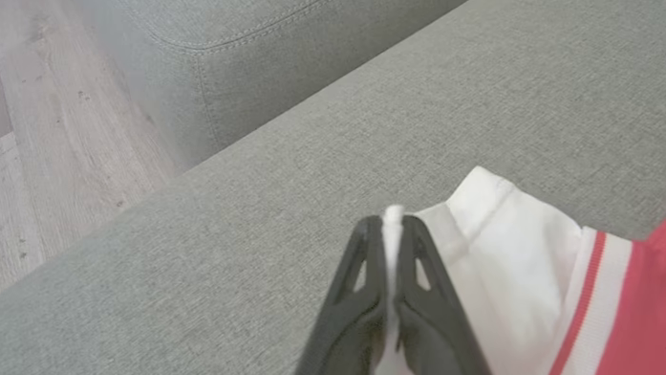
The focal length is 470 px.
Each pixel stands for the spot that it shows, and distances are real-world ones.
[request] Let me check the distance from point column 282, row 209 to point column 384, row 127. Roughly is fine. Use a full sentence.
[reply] The estimated distance from point column 384, row 127 to point column 282, row 209 is 0.07 m.
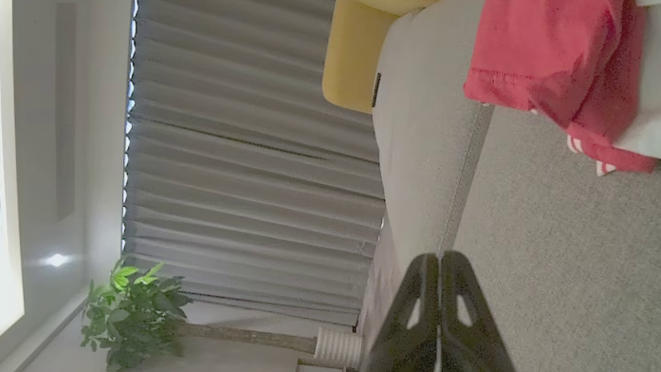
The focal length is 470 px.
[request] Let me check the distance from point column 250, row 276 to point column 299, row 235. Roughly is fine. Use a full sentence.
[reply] The estimated distance from point column 299, row 235 to point column 250, row 276 is 0.59 m.
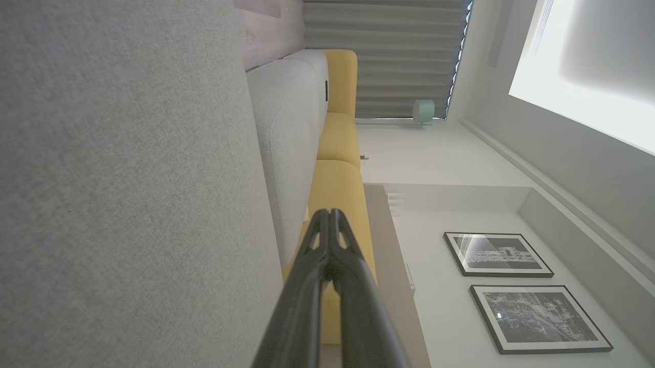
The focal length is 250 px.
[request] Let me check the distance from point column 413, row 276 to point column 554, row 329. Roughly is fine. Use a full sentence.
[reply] The estimated distance from point column 554, row 329 to point column 413, row 276 is 0.79 m.
